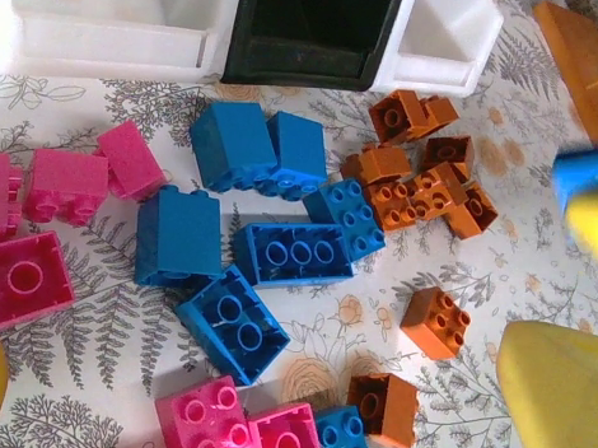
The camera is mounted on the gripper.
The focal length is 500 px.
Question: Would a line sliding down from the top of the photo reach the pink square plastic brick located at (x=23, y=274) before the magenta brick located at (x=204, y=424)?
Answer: yes

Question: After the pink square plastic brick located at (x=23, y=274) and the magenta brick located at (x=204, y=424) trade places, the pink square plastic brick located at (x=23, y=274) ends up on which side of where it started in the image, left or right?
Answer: right

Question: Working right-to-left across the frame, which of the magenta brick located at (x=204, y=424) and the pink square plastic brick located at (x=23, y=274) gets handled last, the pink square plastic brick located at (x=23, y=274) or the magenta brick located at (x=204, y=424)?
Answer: the pink square plastic brick

